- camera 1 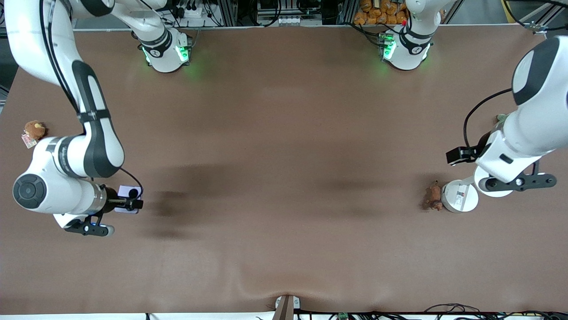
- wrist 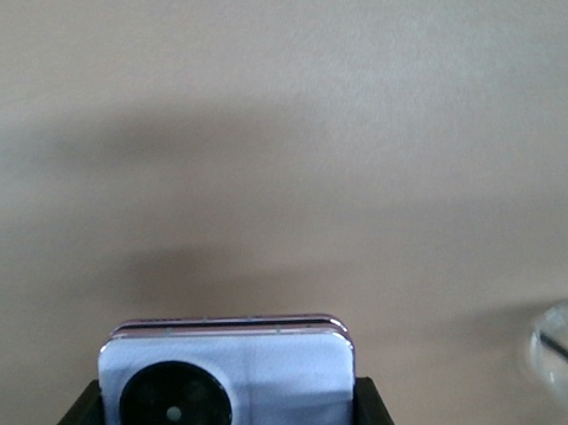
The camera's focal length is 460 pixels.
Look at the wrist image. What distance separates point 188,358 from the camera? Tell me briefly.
It's roughly 12.8 centimetres from the lens.
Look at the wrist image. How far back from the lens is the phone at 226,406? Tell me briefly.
It's about 12.7 centimetres away.
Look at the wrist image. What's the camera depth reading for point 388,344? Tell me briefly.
That's 29.2 centimetres.
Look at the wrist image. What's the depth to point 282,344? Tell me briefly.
I'd say 12.9 centimetres.
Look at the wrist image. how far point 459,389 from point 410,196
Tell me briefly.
It comes to 13.3 centimetres.
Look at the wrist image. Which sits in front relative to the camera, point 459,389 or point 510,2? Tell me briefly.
Closer: point 510,2
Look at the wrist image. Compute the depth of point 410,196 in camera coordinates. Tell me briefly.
Depth: 27.3 centimetres.
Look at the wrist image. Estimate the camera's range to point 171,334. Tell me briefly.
I'd say 13.0 centimetres.
